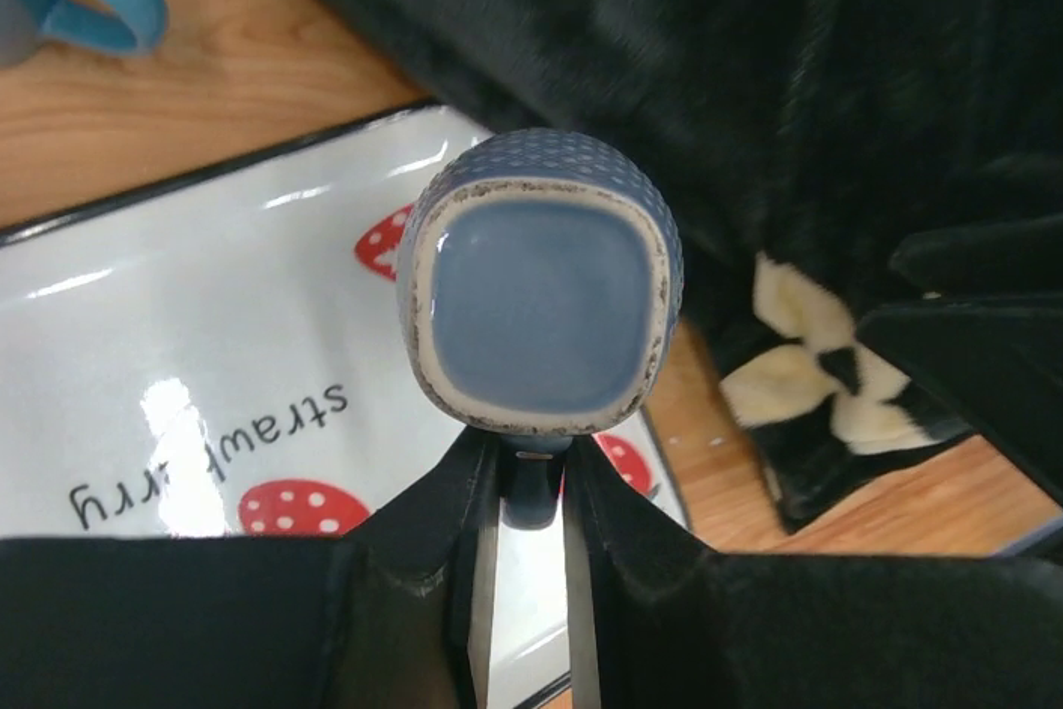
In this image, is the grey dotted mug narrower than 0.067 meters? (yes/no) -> Yes
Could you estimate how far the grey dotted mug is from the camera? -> About 0.103 meters
